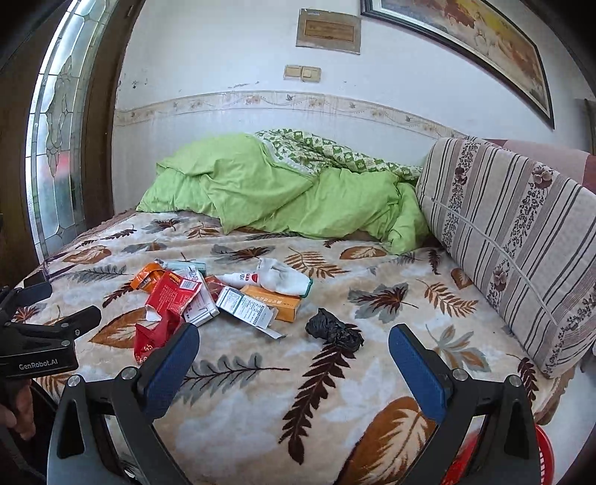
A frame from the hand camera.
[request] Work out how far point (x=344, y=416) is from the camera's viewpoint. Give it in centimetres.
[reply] 19.9 cm, roughly.
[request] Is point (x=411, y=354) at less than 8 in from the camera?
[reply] Yes.
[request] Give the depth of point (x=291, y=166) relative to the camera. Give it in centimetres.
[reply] It's roughly 75.0 cm from the lens.
